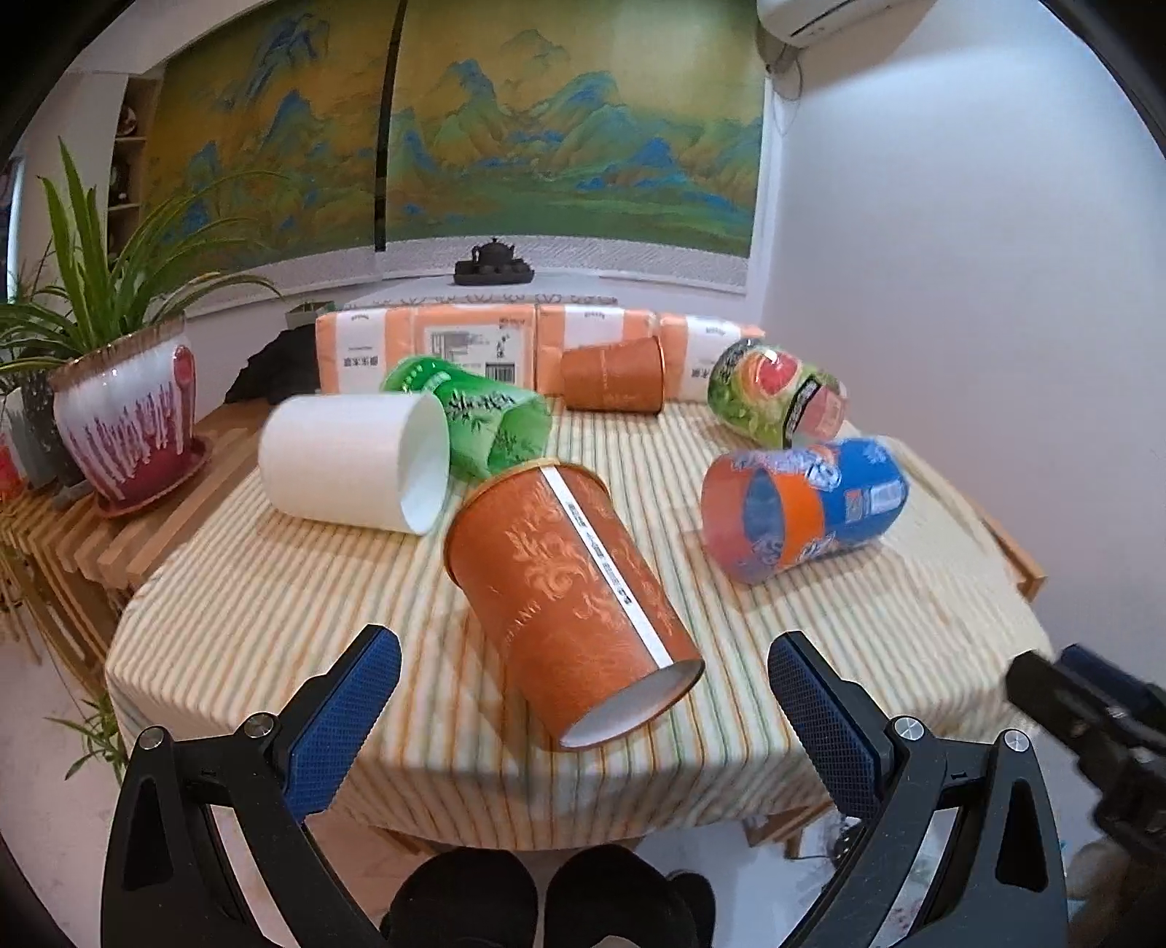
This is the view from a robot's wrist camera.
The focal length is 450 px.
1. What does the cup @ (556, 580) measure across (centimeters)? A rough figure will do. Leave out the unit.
6
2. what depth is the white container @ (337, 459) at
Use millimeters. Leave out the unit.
190
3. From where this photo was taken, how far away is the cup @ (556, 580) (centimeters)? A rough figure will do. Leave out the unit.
13
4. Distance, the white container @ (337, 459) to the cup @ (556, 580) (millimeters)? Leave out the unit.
132
